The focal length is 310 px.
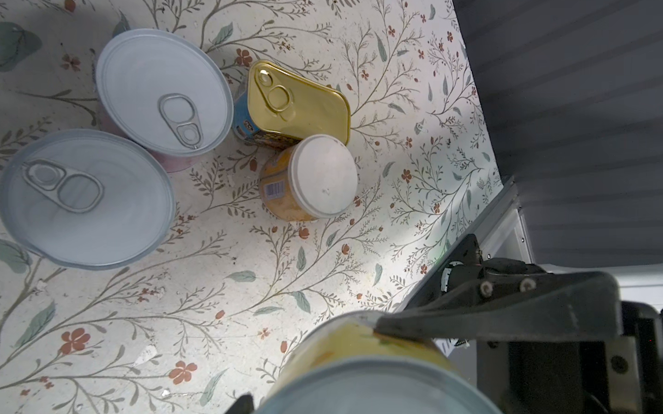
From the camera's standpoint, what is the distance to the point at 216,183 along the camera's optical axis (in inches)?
11.51

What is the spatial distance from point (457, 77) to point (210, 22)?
0.39 metres

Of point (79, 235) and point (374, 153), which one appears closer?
point (79, 235)

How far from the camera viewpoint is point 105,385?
237 mm

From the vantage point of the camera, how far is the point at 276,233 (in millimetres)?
319

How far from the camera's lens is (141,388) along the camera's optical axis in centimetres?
24.7

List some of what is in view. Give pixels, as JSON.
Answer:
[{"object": "yellow can", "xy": [361, 349]}]

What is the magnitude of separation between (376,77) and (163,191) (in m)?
0.30

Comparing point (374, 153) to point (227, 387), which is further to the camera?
point (374, 153)

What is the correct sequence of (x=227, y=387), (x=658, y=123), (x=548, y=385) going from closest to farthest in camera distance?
(x=548, y=385)
(x=227, y=387)
(x=658, y=123)

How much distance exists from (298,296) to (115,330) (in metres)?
0.15

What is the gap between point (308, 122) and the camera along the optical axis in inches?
11.60

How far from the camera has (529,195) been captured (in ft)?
2.03

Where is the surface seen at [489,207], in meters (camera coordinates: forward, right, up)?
(0.557, 0.300, -0.001)

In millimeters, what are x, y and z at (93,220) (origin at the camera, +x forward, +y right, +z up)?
(196, -132, -8)

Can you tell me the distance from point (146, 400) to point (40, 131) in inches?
7.50

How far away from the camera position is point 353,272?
368 millimetres

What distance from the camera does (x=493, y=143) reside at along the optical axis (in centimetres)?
63.3
